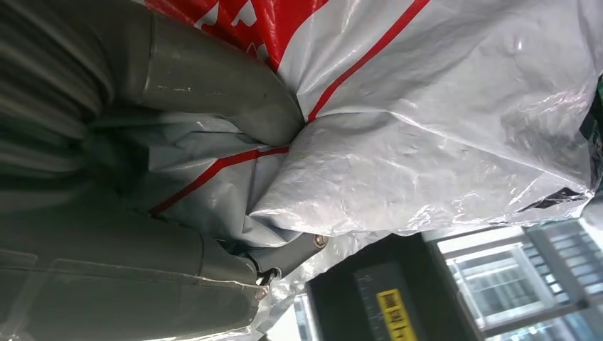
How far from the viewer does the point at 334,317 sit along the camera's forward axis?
24.7 centimetres

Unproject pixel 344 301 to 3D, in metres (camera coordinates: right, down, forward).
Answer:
(0.036, 0.105, 0.253)

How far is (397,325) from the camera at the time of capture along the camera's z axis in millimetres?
246

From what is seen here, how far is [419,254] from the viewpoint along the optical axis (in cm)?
27.8

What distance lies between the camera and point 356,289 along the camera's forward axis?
259 millimetres

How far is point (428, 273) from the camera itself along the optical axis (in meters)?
0.270

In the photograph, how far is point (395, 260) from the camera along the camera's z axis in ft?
0.899

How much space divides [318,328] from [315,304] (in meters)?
0.018

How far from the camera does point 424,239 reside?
28.7 centimetres

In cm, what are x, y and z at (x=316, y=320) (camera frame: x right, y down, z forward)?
(1.3, 11.8, 24.5)

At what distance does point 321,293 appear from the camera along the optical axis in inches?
10.06

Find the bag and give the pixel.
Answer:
(441, 143)
